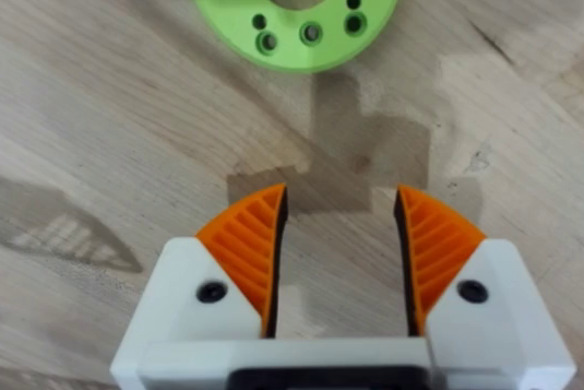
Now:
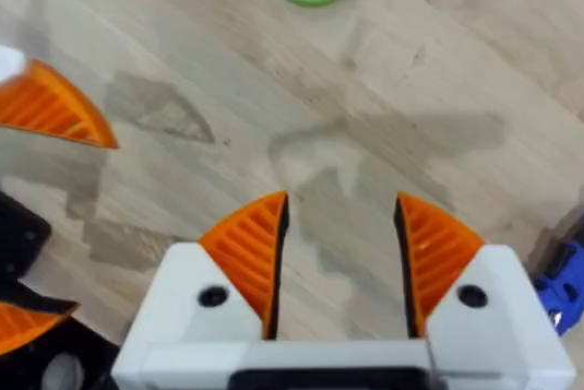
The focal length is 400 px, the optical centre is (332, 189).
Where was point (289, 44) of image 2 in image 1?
[257, 128]
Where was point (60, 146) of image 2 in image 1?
out of view
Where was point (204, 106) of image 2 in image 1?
[116, 222]
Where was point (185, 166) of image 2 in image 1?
[98, 303]
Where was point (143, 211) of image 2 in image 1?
[45, 356]
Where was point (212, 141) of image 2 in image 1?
[137, 271]
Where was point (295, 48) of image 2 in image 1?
[267, 136]
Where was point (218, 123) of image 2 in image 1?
[144, 247]
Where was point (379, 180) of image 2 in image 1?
[399, 322]
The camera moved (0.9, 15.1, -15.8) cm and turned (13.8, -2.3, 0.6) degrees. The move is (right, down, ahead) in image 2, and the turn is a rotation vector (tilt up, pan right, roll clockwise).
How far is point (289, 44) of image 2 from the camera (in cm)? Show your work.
Match in image 1: (257, 128)
Lens distortion: small
Without the rotation = (257, 128) rotated by (-13.8, 2.3, -0.6) degrees = (274, 226)
Parallax in y = 226 - 44 = 182 px
Pixels from centre = 226 - 189 = 37 px
Depth = (focal length · move down - pixels from centre · move ahead) / parallax = (400 · 15.1 - 37 · (-15.8)) / 182 = (6040 - (-584.6)) / 182 = 6624.6 / 182 = 36.4 cm
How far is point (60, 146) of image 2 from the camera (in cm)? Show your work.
Match in image 1: out of view, so can't triangulate
Estimated depth ≈ 38.3 cm
